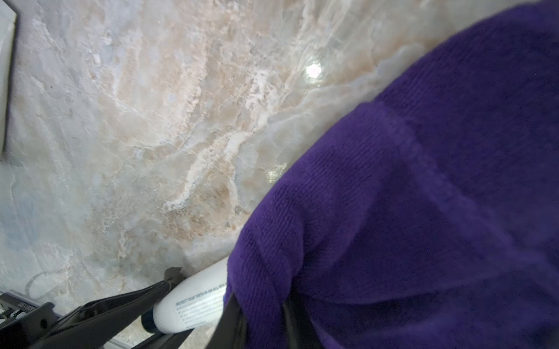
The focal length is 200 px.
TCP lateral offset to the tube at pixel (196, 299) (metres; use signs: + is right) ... -0.051
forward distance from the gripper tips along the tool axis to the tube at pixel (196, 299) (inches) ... 0.9
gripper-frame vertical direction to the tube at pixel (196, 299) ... down
